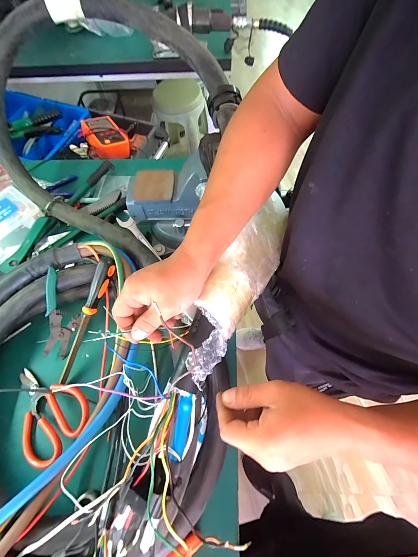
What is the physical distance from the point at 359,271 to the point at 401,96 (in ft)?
0.462

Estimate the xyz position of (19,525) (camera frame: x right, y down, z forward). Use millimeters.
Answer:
(-260, 340, 345)

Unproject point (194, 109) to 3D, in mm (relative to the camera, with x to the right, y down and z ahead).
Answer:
(-83, -994, 1479)

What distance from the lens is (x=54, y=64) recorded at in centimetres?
93.2

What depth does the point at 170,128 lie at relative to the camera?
1568 mm

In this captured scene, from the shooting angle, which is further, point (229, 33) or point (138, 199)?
point (229, 33)

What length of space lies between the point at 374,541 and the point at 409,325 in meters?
0.513

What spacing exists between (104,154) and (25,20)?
333 millimetres

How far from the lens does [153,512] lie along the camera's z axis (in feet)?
0.876

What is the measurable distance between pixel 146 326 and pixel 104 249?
0.259m

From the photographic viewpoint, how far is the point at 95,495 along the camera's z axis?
1.273 feet

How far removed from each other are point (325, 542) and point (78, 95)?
7.320ft

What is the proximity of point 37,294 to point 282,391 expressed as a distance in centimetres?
47.0

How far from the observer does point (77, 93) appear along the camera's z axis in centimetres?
155.0

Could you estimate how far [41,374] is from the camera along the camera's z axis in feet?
1.595

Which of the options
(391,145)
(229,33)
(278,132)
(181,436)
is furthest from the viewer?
(229,33)

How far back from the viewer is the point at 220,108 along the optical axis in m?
0.435

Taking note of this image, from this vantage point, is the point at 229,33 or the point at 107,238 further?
the point at 229,33

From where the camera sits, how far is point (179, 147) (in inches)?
77.83

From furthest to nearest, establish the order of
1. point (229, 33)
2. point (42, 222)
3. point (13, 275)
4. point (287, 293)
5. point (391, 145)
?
point (229, 33)
point (42, 222)
point (13, 275)
point (287, 293)
point (391, 145)

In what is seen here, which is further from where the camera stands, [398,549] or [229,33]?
[229,33]

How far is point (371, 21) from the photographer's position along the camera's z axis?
0.177 m

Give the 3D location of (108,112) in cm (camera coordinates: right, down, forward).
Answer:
(-66.4, -110.0, 165.8)
